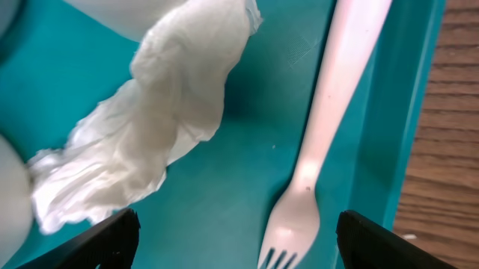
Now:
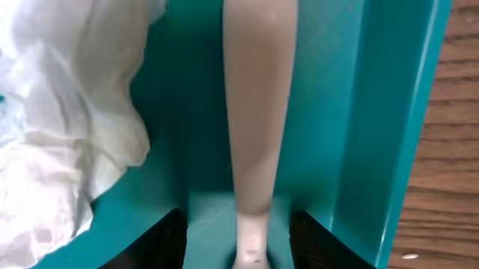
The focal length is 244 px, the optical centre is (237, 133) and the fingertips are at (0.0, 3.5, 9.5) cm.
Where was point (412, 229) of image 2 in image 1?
[411, 212]
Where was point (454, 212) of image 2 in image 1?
[445, 200]
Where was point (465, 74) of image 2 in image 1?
[451, 91]
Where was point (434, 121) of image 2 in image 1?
[428, 125]
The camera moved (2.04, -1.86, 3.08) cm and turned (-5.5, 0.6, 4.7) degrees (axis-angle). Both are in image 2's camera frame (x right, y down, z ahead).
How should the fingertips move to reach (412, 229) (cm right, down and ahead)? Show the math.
In image 1: (411, 212)
Lens distortion: small
Corrected for the turn = (411, 212) rotated by (5.5, -0.6, -4.7) degrees = (408, 173)
Disparity in y = 173 − 229 = -56 px
Pixels from centre = 173 − 133 = 40 px
Depth = (focal length × move down − pixels from centre × move ahead) / disparity = (244 × (-1.86) − 40 × 3.08) / (-56) = (-453.84 − 123.2) / (-56) = -577.04 / (-56) = 10.3 cm
Right of the camera = (x − centre x) × depth / focal length = (412 − 237) × 10.3 / 244 = 7.4 cm
Down from the camera = (y − centre y) × depth / focal length = (229 − 133) × 10.3 / 244 = 4.1 cm
From the fingertips = (right, down, depth) − fingertips = (7.4, 4.1, 10.3) − (0.0, 3.5, 9.5) = (7.4, 0.6, 0.8) cm
Between the fingers? no
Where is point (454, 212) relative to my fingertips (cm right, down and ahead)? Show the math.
In image 1: (445, 200)
Lens distortion: small
Corrected for the turn = (445, 200) rotated by (5.5, -0.6, -4.7) degrees = (441, 158)
Disparity in y = 158 − 212 = -54 px
Pixels from centre = 158 − 133 = 25 px
Depth = (focal length × move down − pixels from centre × move ahead) / disparity = (244 × (-1.86) − 25 × 3.08) / (-54) = (-453.84 − 77) / (-54) = -530.84 / (-54) = 9.8 cm
Right of the camera ≈ 8.9 cm
Down from the camera ≈ 3.2 cm
From the fingertips = (right, down, depth) − fingertips = (8.9, 3.2, 9.8) − (0.0, 3.5, 9.5) = (8.9, -0.3, 0.3) cm
Between the fingers? no
